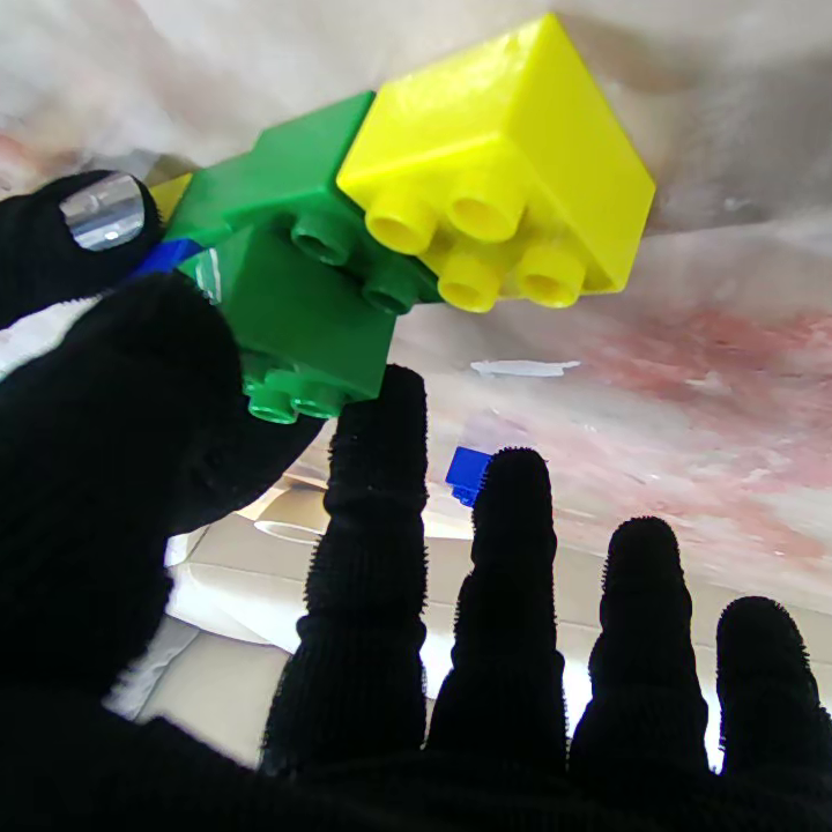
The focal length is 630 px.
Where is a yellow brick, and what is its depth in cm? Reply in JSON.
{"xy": [491, 175], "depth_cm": 7.7}
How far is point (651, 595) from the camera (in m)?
0.151
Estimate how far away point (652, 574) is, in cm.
15.5
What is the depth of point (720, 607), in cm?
44.4
